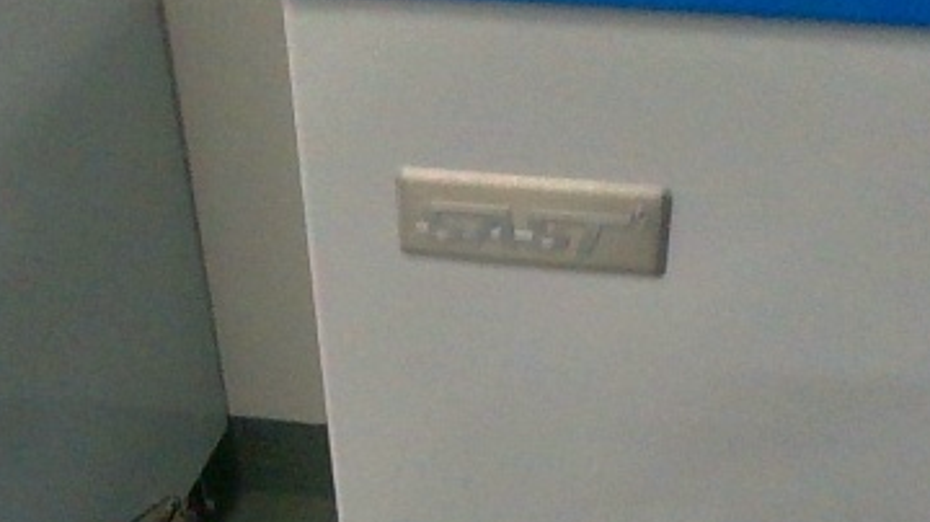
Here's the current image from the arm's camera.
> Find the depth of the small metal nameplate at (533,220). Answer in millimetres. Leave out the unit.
278
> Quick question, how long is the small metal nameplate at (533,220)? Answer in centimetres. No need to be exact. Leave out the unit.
7
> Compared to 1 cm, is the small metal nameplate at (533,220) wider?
yes
